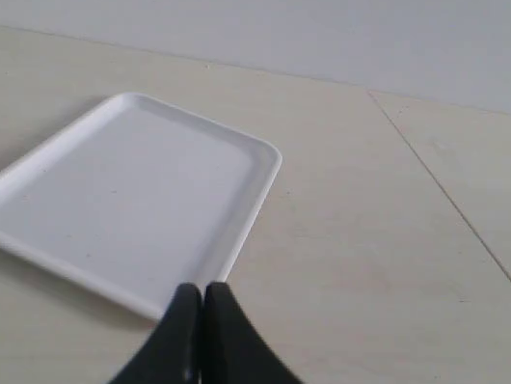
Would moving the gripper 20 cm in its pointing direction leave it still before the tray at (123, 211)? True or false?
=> True.
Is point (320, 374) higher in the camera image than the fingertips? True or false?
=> False.
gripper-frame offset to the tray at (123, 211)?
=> 6.4 cm to the left / 7.7 cm down / 25.1 cm forward.
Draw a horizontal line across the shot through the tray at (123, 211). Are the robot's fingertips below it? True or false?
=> True.
